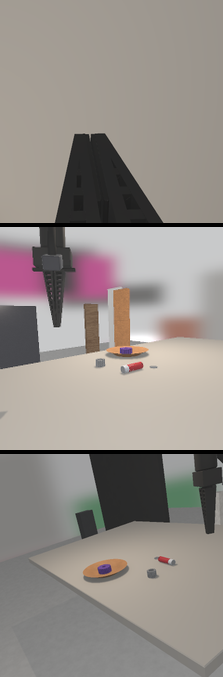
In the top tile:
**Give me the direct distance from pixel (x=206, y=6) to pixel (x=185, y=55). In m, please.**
Approx. 0.040 m.

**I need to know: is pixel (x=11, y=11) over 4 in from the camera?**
Yes.

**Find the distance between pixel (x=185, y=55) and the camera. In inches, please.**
Approx. 10.1 in.

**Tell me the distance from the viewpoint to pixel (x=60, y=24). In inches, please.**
Approx. 9.1 in.

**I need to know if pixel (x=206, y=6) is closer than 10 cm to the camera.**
No.

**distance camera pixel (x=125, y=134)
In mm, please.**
Approx. 277 mm.

